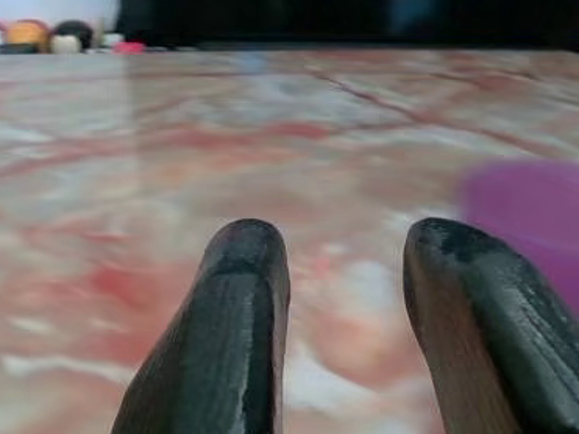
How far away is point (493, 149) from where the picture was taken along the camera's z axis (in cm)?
51.3

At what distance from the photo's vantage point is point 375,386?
0.850ft

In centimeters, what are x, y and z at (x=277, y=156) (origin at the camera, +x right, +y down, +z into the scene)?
(-1.0, -4.8, 49.5)

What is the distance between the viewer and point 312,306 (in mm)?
310

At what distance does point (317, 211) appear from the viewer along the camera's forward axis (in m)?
0.405

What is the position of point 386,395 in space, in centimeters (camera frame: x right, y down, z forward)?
(3.9, 7.1, 25.5)

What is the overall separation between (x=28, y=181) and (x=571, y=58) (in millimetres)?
731

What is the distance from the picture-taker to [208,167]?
47.5 centimetres

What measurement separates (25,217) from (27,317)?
116mm

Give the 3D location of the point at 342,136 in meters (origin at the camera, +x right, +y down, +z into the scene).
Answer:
(0.045, -0.069, 0.538)

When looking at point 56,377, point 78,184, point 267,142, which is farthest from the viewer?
point 267,142

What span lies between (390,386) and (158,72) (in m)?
0.632

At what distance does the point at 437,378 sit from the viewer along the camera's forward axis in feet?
0.303

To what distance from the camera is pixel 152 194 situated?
0.430 m

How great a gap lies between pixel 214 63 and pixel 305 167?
1.359 feet

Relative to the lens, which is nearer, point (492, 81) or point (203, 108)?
point (203, 108)

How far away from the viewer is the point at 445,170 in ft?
1.545

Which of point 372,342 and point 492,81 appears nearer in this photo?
point 372,342

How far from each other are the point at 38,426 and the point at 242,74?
595mm

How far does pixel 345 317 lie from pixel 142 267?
4.58 inches

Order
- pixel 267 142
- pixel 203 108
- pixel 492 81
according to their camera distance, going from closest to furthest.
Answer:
pixel 267 142
pixel 203 108
pixel 492 81

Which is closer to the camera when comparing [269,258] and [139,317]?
[269,258]

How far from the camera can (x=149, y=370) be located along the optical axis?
68 millimetres
